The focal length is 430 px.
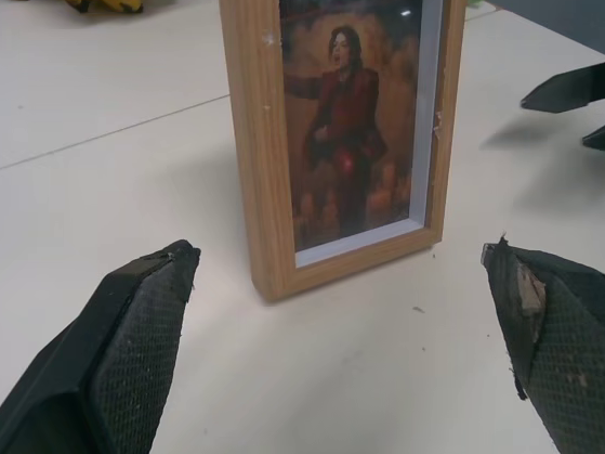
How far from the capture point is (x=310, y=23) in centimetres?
17.1

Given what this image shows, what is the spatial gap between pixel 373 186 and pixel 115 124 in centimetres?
19.5

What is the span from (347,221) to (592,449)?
6.55 inches

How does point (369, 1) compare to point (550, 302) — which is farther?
point (369, 1)

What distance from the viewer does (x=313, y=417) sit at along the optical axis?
7.16 inches

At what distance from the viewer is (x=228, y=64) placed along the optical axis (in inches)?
6.80

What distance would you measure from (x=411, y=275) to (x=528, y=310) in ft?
0.536

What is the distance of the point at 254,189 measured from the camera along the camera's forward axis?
18.7 centimetres

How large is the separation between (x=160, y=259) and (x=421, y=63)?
0.171m

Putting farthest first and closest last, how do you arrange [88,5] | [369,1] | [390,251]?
1. [88,5]
2. [390,251]
3. [369,1]

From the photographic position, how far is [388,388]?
0.195m

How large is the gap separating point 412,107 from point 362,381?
136mm

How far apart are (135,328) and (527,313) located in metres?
0.072

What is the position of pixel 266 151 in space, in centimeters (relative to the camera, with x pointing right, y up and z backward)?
(-1.5, 3.2, -17.8)

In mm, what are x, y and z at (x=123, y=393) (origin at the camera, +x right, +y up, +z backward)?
(-28, -26, -66)

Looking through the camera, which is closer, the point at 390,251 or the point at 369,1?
the point at 369,1

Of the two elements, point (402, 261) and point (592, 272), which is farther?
point (402, 261)

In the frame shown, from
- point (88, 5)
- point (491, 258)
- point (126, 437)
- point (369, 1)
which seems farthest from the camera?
point (88, 5)

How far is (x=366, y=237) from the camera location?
0.765 ft

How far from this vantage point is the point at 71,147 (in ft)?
0.920

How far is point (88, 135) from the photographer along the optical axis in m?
0.292

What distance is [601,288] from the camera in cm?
7.0

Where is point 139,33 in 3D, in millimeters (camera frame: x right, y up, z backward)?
(-156, 186, -403)
